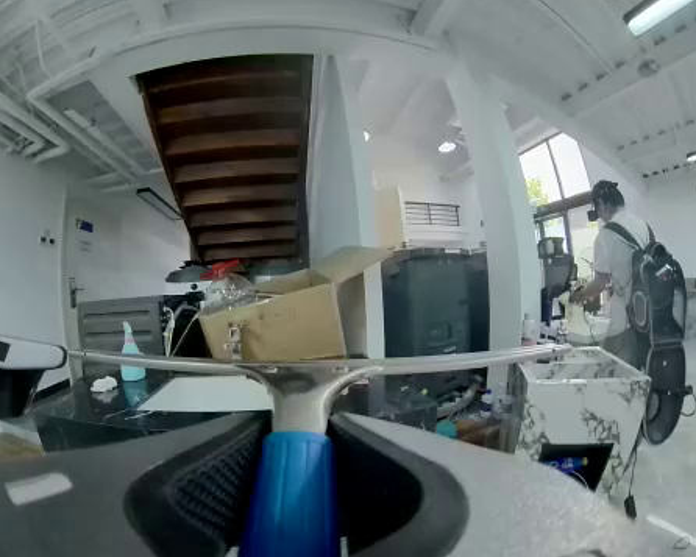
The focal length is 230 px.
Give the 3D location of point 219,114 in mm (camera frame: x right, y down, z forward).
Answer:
(-891, -1252, 1407)

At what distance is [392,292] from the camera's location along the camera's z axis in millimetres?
1339

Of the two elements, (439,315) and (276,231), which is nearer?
(439,315)

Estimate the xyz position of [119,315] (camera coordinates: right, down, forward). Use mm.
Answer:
(-1014, 150, 743)

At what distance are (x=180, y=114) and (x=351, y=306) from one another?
6.205 feet

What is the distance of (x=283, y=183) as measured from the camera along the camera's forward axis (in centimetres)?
216.0

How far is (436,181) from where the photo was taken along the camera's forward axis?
628.7 cm

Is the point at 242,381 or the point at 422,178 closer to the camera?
the point at 242,381

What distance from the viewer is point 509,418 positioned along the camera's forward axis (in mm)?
878

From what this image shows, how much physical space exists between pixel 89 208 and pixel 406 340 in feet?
11.36

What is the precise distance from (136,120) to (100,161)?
890 millimetres

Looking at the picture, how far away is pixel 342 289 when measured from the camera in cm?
150.1

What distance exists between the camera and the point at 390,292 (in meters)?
1.35

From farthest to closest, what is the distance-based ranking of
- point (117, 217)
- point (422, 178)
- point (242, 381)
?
point (422, 178), point (117, 217), point (242, 381)

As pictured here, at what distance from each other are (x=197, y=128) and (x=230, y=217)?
92.3cm

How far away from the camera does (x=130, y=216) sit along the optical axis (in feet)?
8.06

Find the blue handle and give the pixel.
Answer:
(287,531)

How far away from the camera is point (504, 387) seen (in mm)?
1204
